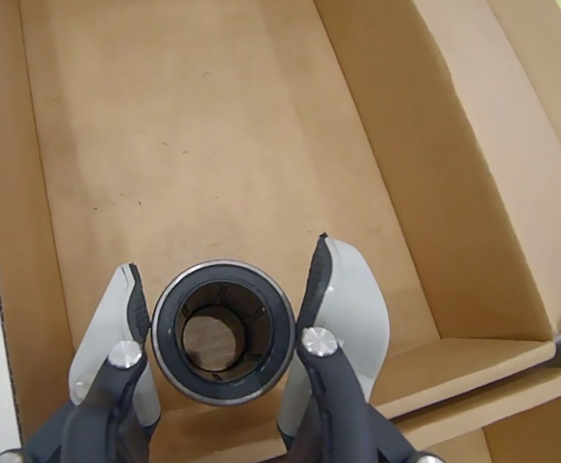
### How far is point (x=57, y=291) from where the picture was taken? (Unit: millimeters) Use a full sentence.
In camera coordinates, point (x=57, y=291) has a depth of 158 mm.

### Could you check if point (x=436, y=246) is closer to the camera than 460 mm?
yes

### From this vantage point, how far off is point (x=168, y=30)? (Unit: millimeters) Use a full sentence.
Measured from the camera, point (x=168, y=30) is 231 mm away.

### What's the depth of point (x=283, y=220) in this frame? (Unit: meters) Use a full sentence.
From the lens, point (x=283, y=220) is about 0.209 m away.

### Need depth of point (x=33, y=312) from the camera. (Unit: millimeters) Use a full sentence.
Point (x=33, y=312) lies at roughly 126 mm from the camera.

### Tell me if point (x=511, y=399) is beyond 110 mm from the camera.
yes

